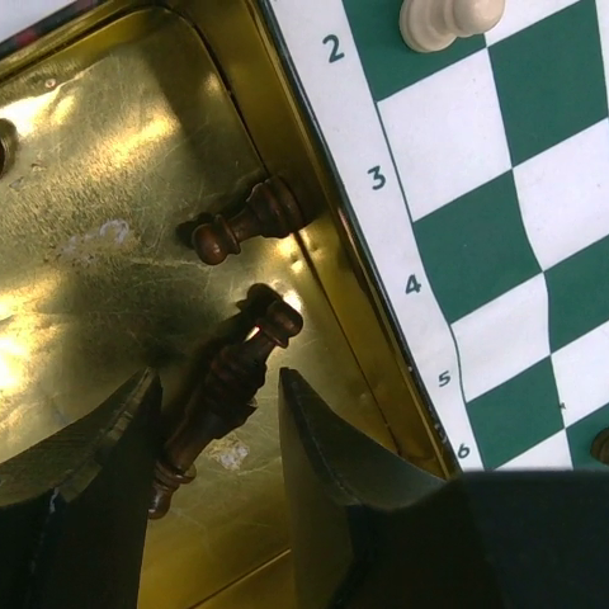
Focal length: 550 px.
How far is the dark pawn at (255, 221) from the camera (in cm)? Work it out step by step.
Physical size ≈ 2.7 cm
Edge pixels: (201, 258), (293, 197)
Apparent size = √((293 - 201)² + (258 - 197)²) = 110 px
Depth = focal length · physical size / apparent size = 550 · 2.7 / 110 = 13.5 cm
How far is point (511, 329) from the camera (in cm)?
19.0
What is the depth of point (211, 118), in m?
0.140
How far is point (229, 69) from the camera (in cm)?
13.4
